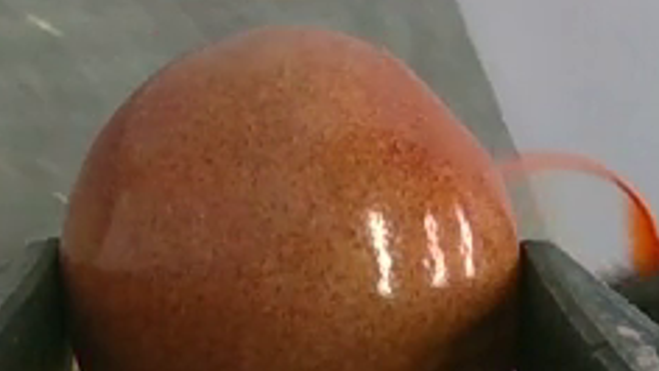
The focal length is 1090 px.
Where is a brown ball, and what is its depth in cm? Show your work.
Pixel: (289, 230)
Edge pixels: (65, 278), (515, 278)
Size in pixels = 515 - 65 = 450 px
Physical size ≈ 5.3 cm
Depth = focal length · physical size / size in pixels = 1090 · 5.3 / 450 = 12.8 cm
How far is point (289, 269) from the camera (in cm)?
11.7
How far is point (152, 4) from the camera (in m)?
0.593
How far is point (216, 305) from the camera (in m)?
0.117
